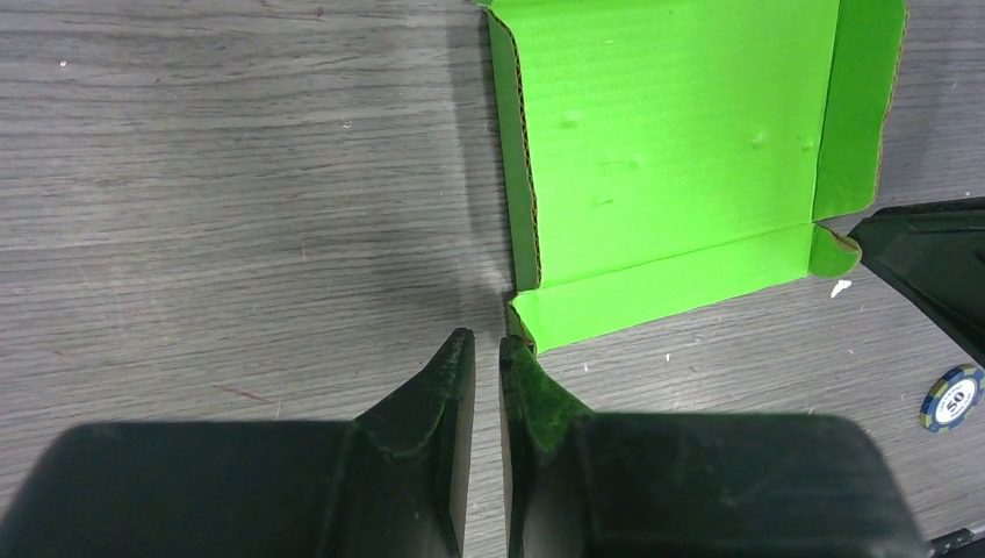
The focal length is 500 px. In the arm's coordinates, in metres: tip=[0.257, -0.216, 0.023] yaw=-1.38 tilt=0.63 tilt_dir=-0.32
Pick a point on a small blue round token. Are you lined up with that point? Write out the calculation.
Small blue round token: at (953, 398)
Going straight down, the gripper lands at: (473, 329)
Gap right in the picture ≈ 0.256 m
Gap up in the picture ≈ -0.076 m
Picture right, in the arm's axes = (cos(yaw), sin(yaw)) = (cos(-1.38), sin(-1.38)) = (0.190, -0.982)
Picture up, in the arm's axes = (-sin(yaw), cos(yaw)) = (0.982, 0.190)
Move = gap right × picture right + gap up × picture up = 0.256 × (0.190, -0.982) + (-0.076) × (0.982, 0.190) = (-0.026, -0.266) m
Target = tip + move = (0.257, -0.216) + (-0.026, -0.266) = (0.231, -0.482) m
Length of the move = √((-0.026)² + (-0.266)²) = 0.267 m
Lined up (within 0.02 m)? 0.267 ≥ 0.02, so no
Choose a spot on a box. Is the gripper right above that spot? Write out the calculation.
Box: at (692, 109)
Going straight down, the gripper lands at: (473, 329)
Gap right in the picture ≈ 0.068 m
Gap up in the picture ≈ 0.065 m
Picture right, in the arm's axes = (cos(yaw), sin(yaw)) = (cos(-1.38), sin(-1.38)) = (0.190, -0.982)
Picture up, in the arm's axes = (-sin(yaw), cos(yaw)) = (0.982, 0.190)
Move = gap right × picture right + gap up × picture up = 0.068 × (0.190, -0.982) + 0.065 × (0.982, 0.190) = (0.077, -0.054) m
Target = tip + move = (0.257, -0.216) + (0.077, -0.054) = (0.334, -0.270) m
Length of the move = √(0.077² + (-0.054)²) = 0.094 m
Lined up (within 0.02 m)? 0.094 ≥ 0.02, so no
